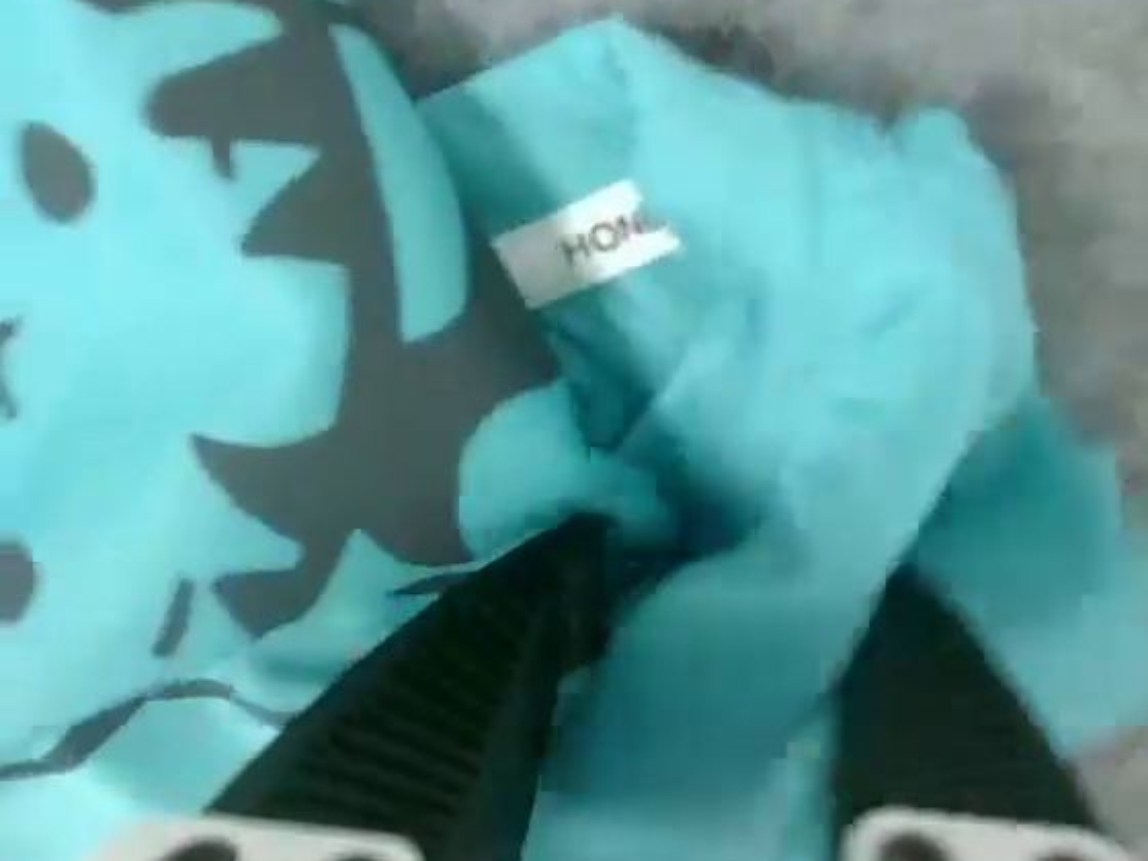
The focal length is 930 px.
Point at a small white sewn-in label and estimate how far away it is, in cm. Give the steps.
Pixel: (599, 238)
Edge pixels: (510, 278), (644, 217)
Span in the image = √((644 - 510)² + (278 - 217)²) = 147 px
Real span ≈ 2.1 cm
Distance = focal length × real span / span in the image = 930 × 2.1 / 147 = 13.3 cm
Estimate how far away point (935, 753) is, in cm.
8.7
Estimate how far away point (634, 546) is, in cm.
13.3
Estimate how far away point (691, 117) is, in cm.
11.7
